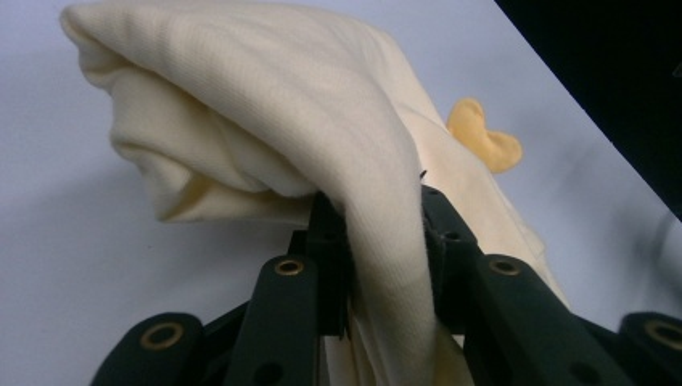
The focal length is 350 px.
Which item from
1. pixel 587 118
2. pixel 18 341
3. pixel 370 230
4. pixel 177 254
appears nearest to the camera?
pixel 370 230

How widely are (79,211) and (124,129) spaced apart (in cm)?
6.1

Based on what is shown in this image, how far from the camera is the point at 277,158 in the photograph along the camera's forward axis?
3.17 inches

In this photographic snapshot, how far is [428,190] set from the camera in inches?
3.93

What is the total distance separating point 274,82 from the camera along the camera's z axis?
0.232 ft

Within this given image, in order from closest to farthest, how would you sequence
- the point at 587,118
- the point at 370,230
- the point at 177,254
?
the point at 370,230 → the point at 177,254 → the point at 587,118

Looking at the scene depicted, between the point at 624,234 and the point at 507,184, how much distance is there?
0.496ft

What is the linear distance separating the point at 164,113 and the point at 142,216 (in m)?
0.07

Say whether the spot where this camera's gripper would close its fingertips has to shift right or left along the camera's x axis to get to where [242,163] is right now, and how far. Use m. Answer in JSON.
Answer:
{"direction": "left", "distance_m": 0.033}

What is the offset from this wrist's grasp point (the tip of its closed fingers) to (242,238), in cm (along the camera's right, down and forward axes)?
(-5.0, 1.1, 3.0)

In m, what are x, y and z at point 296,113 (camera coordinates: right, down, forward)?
(-0.009, -0.016, 0.070)

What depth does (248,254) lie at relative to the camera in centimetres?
14.2

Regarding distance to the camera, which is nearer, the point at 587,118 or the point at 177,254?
the point at 177,254

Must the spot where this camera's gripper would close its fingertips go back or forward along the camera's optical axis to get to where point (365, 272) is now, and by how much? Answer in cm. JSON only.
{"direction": "back", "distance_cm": 4.0}

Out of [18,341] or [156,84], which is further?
[18,341]

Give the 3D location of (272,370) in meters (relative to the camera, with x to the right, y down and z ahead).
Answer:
(-0.010, 0.025, 0.048)

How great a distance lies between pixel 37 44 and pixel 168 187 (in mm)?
111

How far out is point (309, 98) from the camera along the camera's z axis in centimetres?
7.3

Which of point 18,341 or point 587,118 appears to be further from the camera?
point 587,118

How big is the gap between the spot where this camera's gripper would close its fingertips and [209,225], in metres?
0.07

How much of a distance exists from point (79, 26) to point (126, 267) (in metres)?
0.08

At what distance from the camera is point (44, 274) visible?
0.357 ft

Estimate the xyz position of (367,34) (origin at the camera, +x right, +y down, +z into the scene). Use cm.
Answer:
(0.8, -5.0, 10.9)

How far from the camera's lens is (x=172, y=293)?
4.85 inches

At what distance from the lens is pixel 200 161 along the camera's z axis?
8.5 cm

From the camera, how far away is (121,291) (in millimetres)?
116

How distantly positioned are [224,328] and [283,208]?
0.04 meters
